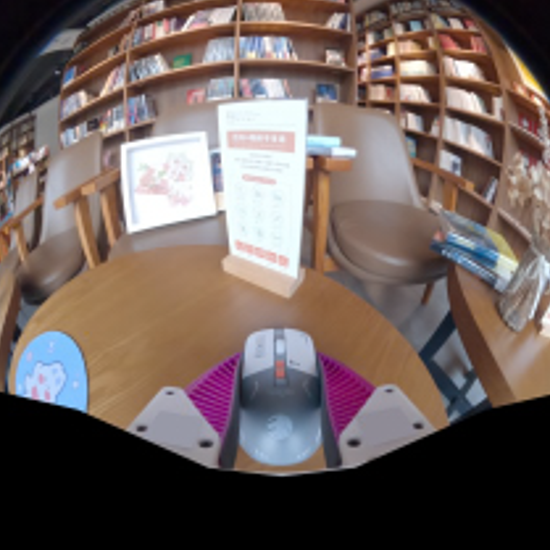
The distance separating the surface at <340, 390> and the surface at <288, 214> is roughly 17.6 cm.
The depth of the surface at <167, 246> minus the depth of the surface at <288, 214> comes out to 30.9 cm.
Comparing the surface at <340, 390> with the surface at <346, 180>, the nearer to the camera is the surface at <340, 390>.
Measured from the camera, the farther of the surface at <222, 380> and the surface at <369, 172> is the surface at <369, 172>.
